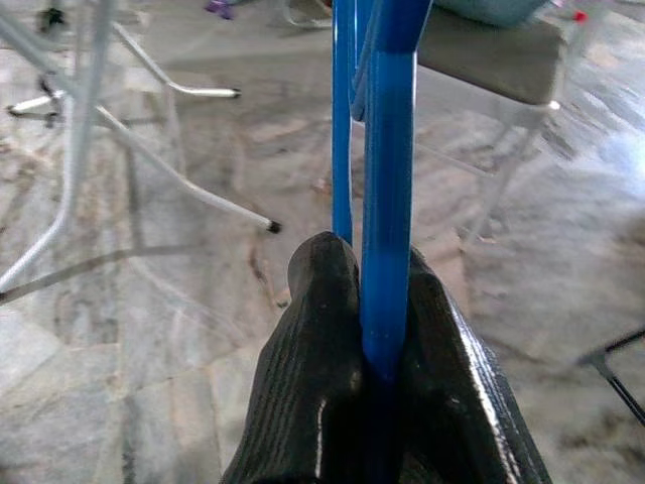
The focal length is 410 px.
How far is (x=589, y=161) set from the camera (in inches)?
47.31

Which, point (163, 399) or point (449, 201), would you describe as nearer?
point (163, 399)

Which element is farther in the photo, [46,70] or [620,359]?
[620,359]

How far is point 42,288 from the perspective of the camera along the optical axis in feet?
2.749

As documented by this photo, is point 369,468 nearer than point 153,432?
Yes

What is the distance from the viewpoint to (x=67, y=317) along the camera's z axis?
814mm

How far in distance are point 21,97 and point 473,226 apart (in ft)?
4.047

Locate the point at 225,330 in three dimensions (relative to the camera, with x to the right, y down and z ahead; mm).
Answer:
(-195, 182, 832)

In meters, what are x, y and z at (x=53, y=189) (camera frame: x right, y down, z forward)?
(-0.625, -0.120, 0.956)

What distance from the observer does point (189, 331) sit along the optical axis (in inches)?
32.41

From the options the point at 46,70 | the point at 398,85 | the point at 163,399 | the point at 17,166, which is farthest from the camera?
the point at 17,166

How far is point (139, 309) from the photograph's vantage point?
2.740 feet

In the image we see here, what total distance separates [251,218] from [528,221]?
70.2 cm

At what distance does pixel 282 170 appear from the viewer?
3.469 feet

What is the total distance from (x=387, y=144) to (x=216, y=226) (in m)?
0.927

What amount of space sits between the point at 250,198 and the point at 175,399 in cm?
47.6

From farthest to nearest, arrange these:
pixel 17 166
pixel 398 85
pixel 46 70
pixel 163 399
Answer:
pixel 17 166, pixel 163 399, pixel 46 70, pixel 398 85

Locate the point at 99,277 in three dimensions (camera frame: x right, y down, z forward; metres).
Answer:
(-0.466, 0.078, 0.860)

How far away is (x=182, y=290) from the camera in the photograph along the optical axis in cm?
86.4

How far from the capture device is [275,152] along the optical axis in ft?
3.574

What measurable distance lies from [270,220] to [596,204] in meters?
0.881

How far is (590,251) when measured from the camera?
1.021 meters

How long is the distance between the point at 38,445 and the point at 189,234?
18.30 inches
